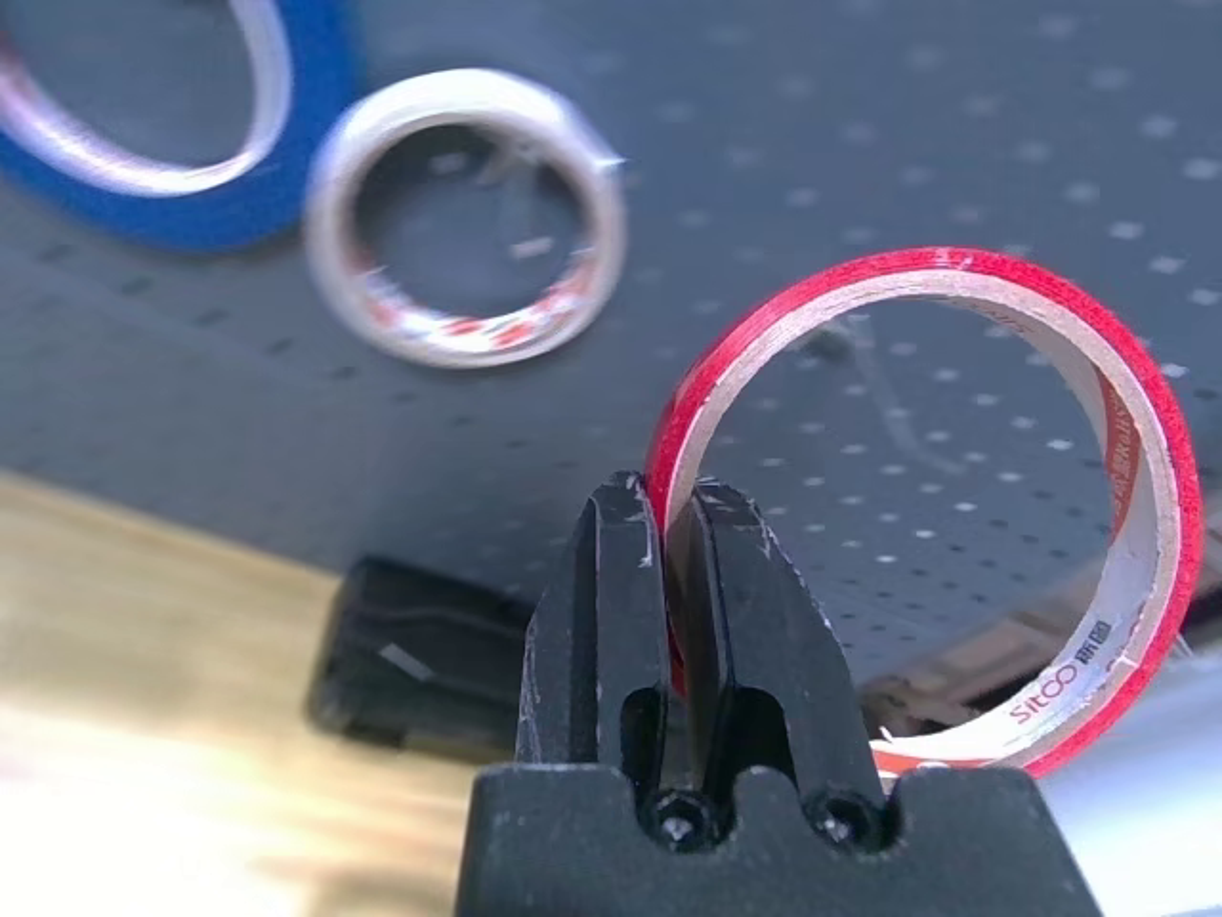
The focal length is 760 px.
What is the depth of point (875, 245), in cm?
25.1
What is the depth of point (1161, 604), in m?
0.121
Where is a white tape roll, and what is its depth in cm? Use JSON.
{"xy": [493, 104], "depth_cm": 19.7}
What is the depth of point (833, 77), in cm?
21.2
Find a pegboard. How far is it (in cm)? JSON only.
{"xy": [919, 459], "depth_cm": 32.5}
